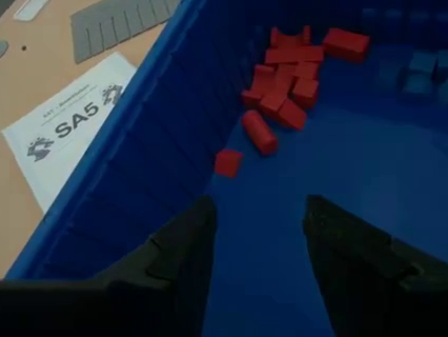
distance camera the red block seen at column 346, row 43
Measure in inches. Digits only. 19.4
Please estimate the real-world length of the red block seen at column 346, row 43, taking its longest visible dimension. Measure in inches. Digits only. 2.5
